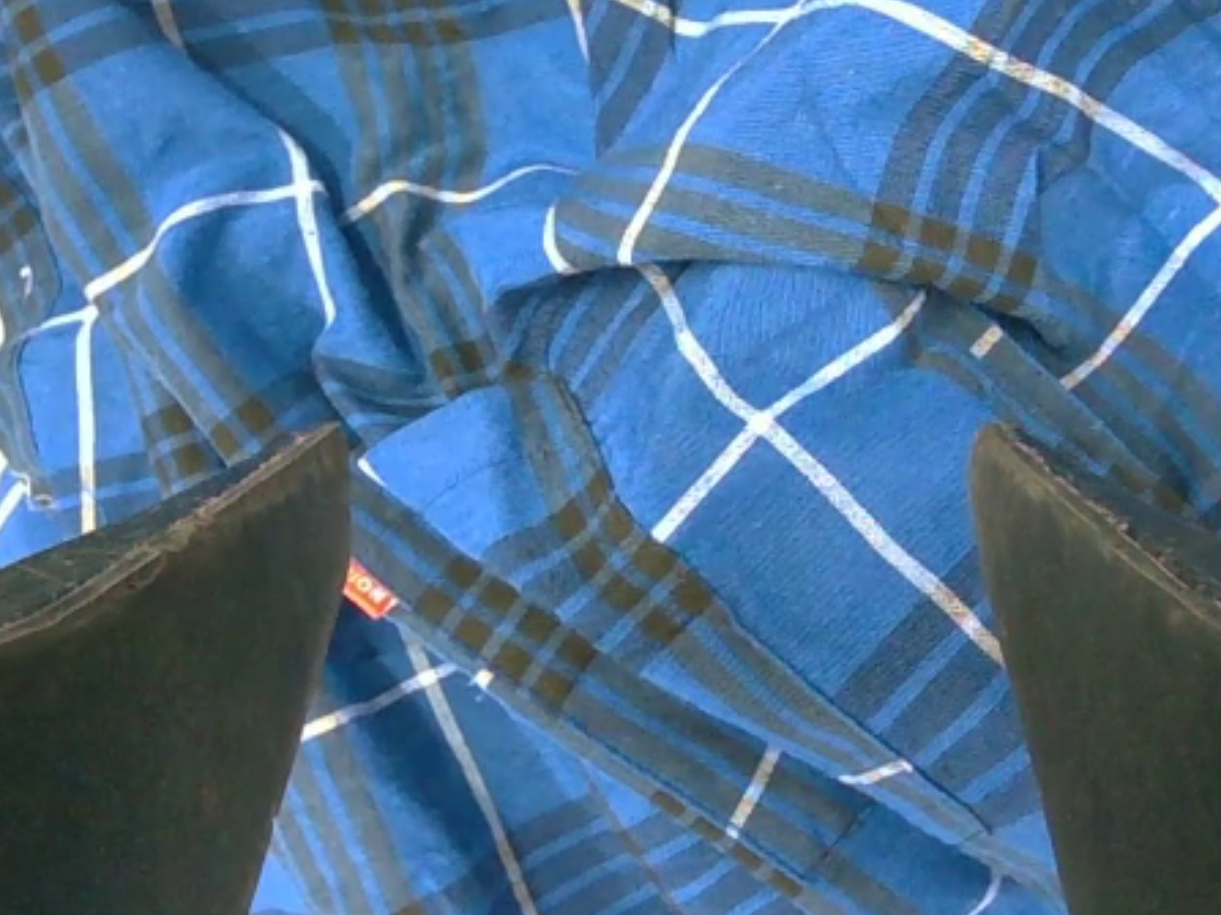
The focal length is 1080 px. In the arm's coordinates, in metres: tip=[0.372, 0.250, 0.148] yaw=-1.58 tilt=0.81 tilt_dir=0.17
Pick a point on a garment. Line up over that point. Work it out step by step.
Garment: at (839, 214)
Where the gripper would land: (726, 389)
Gap right in the image ~ 0.021 m
Gap up in the image ~ 0.032 m
Image right, in the arm's axes = (cos(yaw), sin(yaw)) = (cos(-1.58), sin(-1.58)) = (-0.009, -1.000)
Image up, in the arm's axes = (-sin(yaw), cos(yaw)) = (1.000, -0.009)
Move = gap right * image right + gap up * image up = 0.021 * (-0.009, -1.000) + 0.032 * (1.000, -0.009) = (0.032, -0.021) m
Target = tip + move = (0.372, 0.250) + (0.032, -0.021) = (0.404, 0.229) m
Length of the move = sqrt(0.032**2 + (-0.021)**2) = 0.038 m
Lined up to begin with (within 0.02 m)? 0.038 >= 0.02, so no
